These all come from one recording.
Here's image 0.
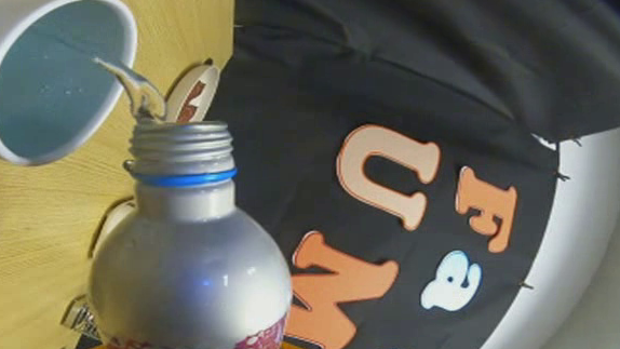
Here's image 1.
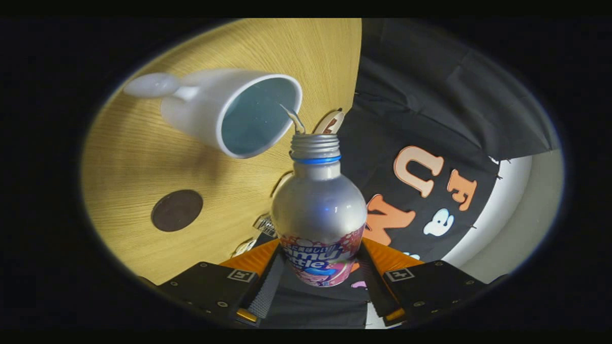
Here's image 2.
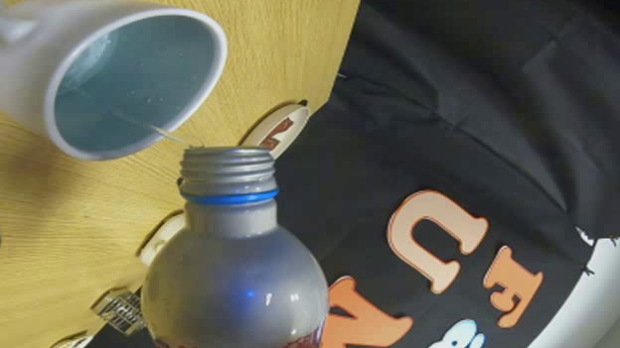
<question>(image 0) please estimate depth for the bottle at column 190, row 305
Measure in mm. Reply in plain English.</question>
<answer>Looks like 81 millimetres.</answer>
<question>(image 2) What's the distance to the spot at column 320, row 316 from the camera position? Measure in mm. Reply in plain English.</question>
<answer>Around 98 millimetres.</answer>
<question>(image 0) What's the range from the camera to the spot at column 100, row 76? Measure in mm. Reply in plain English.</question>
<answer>Roughly 133 millimetres.</answer>
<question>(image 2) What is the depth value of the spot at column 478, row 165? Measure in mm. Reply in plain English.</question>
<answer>Close to 850 millimetres.</answer>
